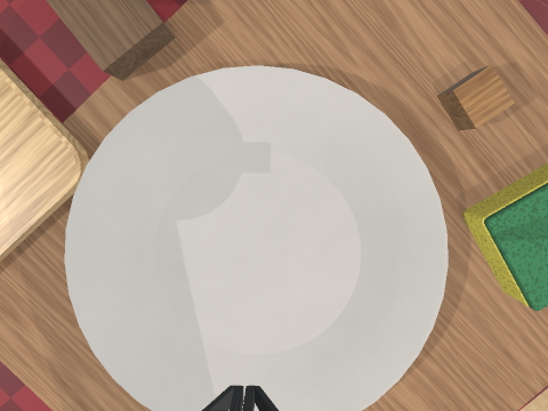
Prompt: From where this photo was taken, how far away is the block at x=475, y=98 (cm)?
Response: Depth: 27 cm.

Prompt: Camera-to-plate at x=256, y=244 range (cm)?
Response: 30 cm, roughly.

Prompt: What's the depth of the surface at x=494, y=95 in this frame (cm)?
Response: 27 cm.

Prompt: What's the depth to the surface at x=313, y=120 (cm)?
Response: Roughly 28 cm from the viewpoint.

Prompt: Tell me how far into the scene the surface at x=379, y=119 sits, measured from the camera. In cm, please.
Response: Roughly 27 cm from the viewpoint.

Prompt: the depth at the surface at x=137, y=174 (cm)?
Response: 29 cm.

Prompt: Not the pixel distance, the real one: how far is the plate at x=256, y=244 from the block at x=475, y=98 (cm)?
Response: They're about 16 cm apart.

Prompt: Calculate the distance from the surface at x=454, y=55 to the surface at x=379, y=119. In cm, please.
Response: I'd say 7 cm.

